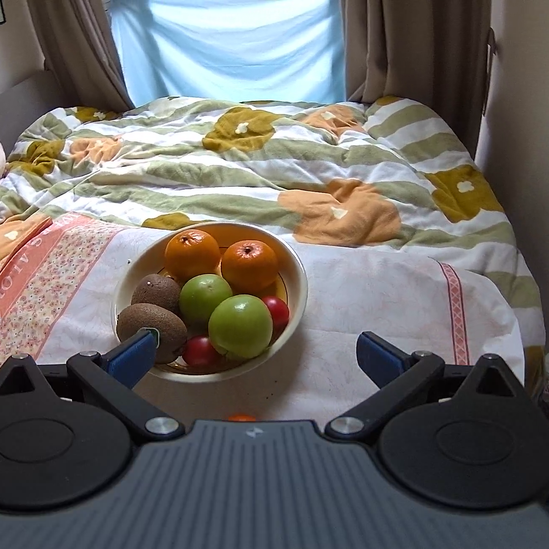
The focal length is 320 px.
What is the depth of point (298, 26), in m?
1.118
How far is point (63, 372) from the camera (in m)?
0.077
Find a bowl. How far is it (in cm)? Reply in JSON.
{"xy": [292, 283], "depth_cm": 31.9}
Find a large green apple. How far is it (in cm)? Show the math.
Pixel: (240, 324)
Endpoints: (208, 326), (272, 326)
Size in the image = 272 - 208 = 64 px
Real size ≈ 5.2 cm
Distance = focal length × real size / size in the image = 320 × 5.2 / 64 = 26.0 cm
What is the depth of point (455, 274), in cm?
31.8
